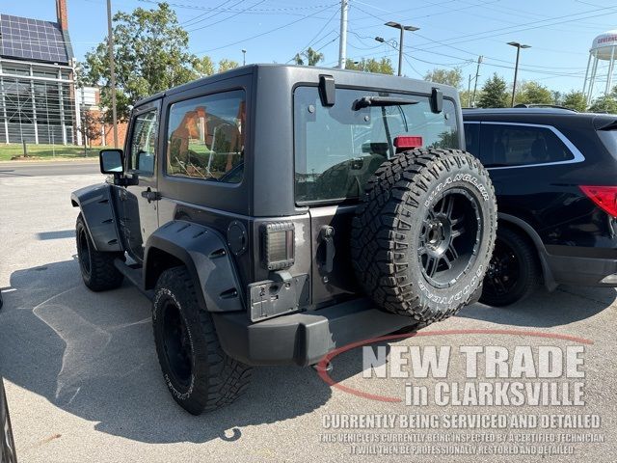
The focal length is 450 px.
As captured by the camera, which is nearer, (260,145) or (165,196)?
(260,145)

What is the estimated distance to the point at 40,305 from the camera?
177 inches

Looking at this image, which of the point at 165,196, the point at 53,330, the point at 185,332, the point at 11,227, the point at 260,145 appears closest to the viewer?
the point at 260,145

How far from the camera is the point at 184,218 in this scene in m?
2.89

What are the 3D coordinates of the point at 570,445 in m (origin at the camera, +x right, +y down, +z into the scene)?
(1.48, 1.20, 2.51)

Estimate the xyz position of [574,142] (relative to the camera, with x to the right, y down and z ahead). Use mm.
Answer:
(2363, -793, 3965)

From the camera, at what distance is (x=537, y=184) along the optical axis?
4.11 meters

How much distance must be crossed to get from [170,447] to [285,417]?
69cm

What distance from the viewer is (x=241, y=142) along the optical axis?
2.38 m

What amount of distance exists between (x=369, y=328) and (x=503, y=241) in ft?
7.82

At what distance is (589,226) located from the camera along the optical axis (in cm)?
378

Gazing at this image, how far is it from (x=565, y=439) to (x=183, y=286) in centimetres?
237

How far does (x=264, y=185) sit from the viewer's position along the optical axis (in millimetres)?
2266

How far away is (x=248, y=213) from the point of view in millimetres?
2291

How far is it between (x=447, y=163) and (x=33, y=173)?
69.9 ft

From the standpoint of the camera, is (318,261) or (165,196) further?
(165,196)

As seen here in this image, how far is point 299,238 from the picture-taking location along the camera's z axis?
2.36 metres

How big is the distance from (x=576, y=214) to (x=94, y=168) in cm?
2382

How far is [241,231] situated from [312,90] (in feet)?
2.80

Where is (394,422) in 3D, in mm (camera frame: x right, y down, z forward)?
(523, 1161, 2703)

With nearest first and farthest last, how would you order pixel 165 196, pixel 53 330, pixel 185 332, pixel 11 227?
pixel 185 332 < pixel 165 196 < pixel 53 330 < pixel 11 227

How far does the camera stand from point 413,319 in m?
2.70
